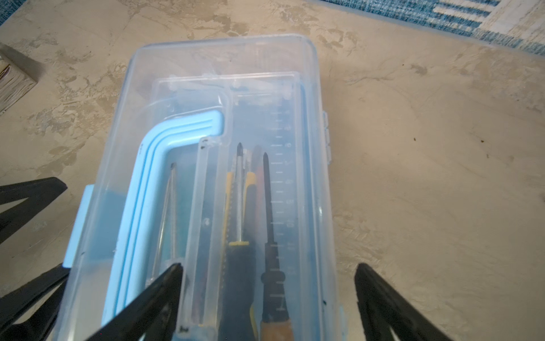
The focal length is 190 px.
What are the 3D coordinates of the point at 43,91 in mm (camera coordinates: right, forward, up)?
(-368, 311, 117)

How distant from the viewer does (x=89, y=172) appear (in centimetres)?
26.0

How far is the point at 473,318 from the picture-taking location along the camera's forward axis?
0.181 meters

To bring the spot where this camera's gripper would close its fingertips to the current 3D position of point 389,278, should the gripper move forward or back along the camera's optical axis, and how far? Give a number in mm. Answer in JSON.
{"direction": "forward", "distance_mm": 102}

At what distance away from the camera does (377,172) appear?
0.229 m

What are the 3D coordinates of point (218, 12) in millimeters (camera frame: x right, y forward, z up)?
(-88, 333, 252)

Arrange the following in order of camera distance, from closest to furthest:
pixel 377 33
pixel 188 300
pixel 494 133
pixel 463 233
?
1. pixel 188 300
2. pixel 463 233
3. pixel 494 133
4. pixel 377 33

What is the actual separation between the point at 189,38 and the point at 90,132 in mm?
204

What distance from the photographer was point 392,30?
11.51 inches

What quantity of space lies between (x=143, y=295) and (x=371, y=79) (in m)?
0.318

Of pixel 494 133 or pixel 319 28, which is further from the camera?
pixel 319 28

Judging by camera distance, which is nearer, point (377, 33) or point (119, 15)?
point (377, 33)

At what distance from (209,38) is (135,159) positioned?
278 millimetres

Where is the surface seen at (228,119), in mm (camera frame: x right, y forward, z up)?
(-27, 125, 30)

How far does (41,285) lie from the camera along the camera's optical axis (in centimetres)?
11.9

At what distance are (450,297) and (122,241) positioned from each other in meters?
0.282

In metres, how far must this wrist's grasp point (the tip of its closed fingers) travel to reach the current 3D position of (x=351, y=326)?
0.153

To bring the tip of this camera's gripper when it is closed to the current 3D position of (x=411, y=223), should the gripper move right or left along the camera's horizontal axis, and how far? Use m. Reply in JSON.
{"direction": "right", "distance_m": 0.156}

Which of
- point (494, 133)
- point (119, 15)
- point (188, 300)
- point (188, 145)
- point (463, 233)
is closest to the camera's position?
point (188, 300)

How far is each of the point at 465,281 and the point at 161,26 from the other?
0.531 meters

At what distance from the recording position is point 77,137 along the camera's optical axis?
27.9 cm

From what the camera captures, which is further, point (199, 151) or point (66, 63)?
point (66, 63)

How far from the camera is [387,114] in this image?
0.251 m

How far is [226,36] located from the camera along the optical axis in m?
0.314

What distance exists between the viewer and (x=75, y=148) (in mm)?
273

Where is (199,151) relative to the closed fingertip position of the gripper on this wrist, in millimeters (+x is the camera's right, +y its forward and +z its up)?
(-43, 26, 60)

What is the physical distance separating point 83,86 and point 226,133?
343mm
